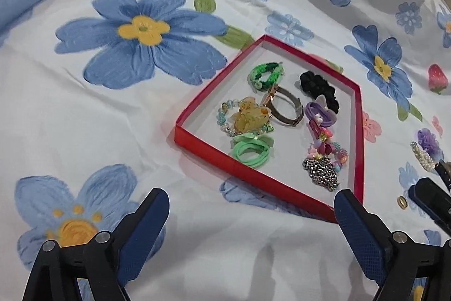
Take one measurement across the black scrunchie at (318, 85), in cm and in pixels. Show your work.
Actual size ≈ 7.4 cm
Opposite edges: (299, 76), (337, 100)
Size in pixels = √((337 - 299)² + (100 - 76)²) = 45 px
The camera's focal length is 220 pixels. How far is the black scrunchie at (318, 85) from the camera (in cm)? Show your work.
Distance from the camera = focal length · actual size / size in pixels = 220 · 7.4 / 45 = 36.2 cm
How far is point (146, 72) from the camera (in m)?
0.246
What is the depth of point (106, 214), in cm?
12.9
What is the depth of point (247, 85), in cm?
31.0
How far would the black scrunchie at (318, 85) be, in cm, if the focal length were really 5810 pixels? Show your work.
Distance from the camera = focal length · actual size / size in pixels = 5810 · 7.4 / 45 = 955.4 cm
